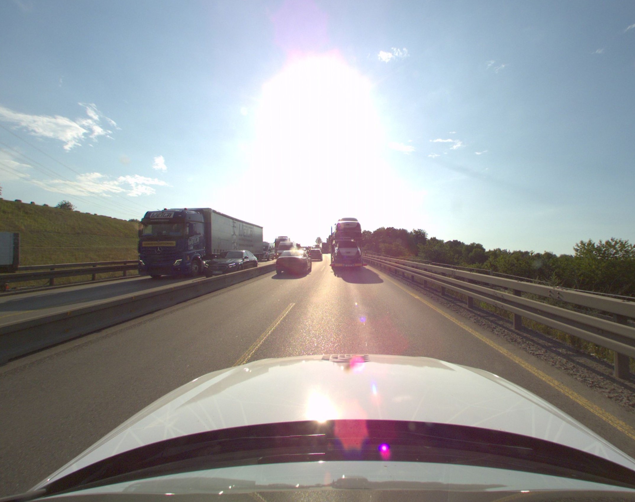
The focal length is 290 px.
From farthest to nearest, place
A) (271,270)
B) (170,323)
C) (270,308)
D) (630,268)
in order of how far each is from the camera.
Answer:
(630,268) → (271,270) → (270,308) → (170,323)

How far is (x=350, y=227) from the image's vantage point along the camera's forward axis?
19240 mm

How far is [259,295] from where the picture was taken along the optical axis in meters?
9.81

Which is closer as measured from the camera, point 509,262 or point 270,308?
point 270,308

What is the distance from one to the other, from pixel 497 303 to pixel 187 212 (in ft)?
50.7

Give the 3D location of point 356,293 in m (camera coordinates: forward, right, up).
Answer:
(9.65, 1.34, -1.43)

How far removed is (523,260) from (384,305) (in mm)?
33757

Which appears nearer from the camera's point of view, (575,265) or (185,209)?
(185,209)

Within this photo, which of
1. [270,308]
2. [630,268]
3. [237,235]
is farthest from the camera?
[630,268]

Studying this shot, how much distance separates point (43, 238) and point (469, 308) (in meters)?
110

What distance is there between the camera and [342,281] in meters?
12.8

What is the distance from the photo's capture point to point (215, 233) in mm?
19324

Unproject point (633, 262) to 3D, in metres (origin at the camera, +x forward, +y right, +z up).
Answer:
(30.45, 36.69, -1.38)

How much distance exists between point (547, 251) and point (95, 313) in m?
39.2

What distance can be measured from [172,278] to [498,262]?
136ft

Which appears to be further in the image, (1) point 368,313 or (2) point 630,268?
(2) point 630,268

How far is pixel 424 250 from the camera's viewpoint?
127 feet

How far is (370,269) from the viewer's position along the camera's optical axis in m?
20.9

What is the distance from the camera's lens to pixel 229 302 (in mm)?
8586

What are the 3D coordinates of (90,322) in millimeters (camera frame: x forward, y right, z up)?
(5743, -4195, -1307)

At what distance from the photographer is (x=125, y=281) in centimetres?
1495

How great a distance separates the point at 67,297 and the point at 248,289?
5657 mm

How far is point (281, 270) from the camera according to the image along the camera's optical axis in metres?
16.3
